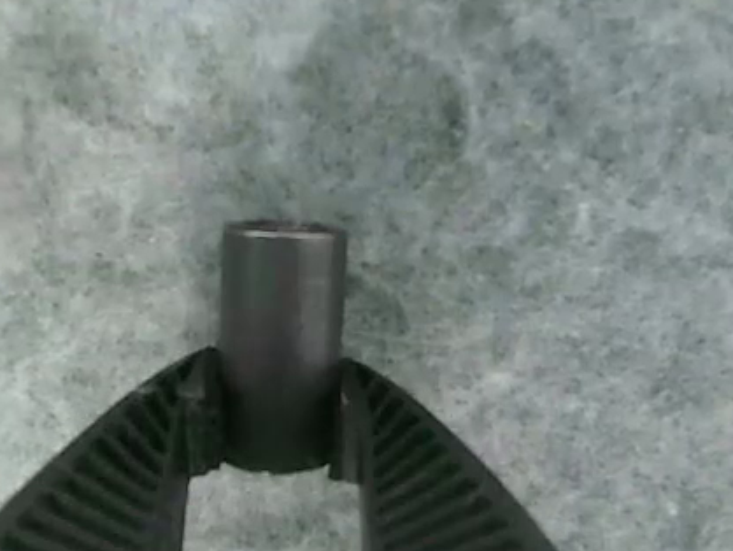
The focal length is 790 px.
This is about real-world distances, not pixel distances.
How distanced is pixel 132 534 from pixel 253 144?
0.061 metres

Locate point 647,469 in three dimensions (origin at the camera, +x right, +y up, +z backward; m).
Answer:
(0.048, -0.033, -0.138)

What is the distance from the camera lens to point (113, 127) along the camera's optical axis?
4.79 inches

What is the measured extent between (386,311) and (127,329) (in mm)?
43

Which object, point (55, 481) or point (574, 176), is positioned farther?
point (574, 176)

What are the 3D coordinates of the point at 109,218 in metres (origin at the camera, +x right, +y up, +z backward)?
(-0.041, 0.009, -0.125)

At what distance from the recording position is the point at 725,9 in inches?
4.73

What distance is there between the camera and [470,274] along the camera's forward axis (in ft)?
0.422

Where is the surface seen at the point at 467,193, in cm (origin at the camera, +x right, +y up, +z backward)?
(1.6, 1.3, -12.5)

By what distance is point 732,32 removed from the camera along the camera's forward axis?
4.76 inches

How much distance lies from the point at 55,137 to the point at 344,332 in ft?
0.182

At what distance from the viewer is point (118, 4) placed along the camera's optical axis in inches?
4.62

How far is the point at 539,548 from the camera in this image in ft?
0.292

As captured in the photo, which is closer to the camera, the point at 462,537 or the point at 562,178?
the point at 462,537

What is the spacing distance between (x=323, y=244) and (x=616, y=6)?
0.186 feet

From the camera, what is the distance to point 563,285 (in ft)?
0.425

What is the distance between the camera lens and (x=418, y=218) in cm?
12.6

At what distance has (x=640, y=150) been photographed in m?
0.125

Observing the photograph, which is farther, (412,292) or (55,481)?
(412,292)

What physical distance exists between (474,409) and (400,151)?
0.045 m

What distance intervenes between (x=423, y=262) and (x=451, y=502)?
0.043 meters
